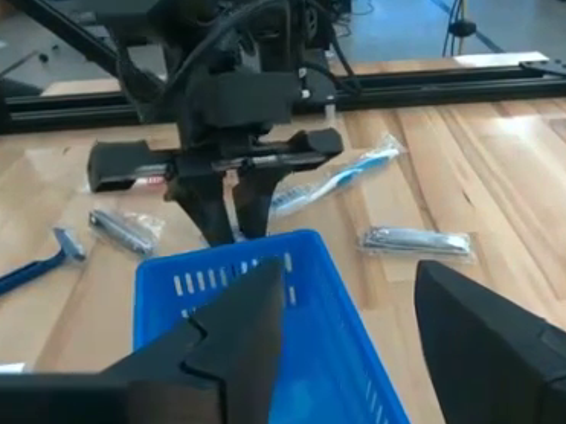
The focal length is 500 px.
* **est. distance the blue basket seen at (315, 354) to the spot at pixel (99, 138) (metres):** 0.416
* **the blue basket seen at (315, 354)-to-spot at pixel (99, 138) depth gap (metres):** 0.296
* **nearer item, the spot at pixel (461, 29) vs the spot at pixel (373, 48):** spot at pixel (461, 29)
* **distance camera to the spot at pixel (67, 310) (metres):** 0.358
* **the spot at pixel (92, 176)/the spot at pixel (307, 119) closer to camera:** spot at pixel (92, 176)
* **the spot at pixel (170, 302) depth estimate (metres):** 0.295
